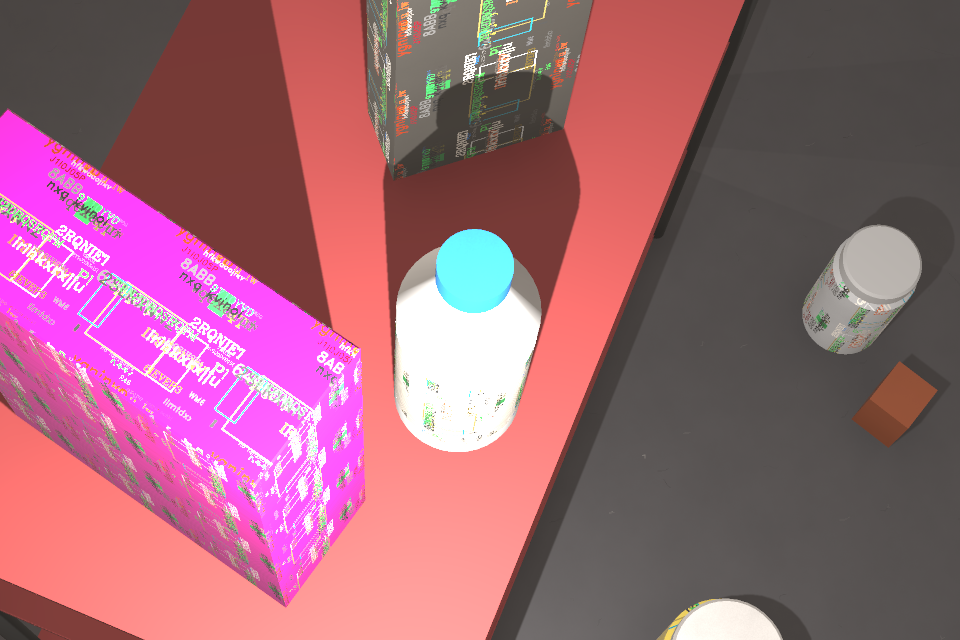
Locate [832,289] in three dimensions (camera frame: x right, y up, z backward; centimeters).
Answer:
(25.5, 2.2, -126.0)

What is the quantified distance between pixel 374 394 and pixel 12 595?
25.6cm

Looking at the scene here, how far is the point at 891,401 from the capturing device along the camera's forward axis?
50.15 inches

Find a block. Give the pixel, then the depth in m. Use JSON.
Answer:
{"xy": [894, 404], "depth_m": 1.273}

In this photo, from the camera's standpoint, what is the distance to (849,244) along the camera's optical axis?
1237 mm

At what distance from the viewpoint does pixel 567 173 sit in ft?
2.821

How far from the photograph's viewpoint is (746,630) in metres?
1.128

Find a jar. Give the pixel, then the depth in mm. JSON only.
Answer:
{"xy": [862, 289], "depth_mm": 1227}

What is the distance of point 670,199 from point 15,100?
0.522 metres

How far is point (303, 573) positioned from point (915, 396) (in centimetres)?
64.9

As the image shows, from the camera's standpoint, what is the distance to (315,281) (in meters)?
0.834

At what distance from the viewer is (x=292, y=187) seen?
84.9 centimetres

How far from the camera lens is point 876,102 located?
55.73 inches

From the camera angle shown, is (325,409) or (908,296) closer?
(325,409)

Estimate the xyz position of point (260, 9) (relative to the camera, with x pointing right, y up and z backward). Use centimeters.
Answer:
(-11.1, 15.7, -88.1)

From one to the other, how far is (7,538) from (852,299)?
2.210 ft

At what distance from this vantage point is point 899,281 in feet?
4.034

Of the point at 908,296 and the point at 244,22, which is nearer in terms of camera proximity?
the point at 244,22

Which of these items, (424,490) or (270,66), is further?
(270,66)
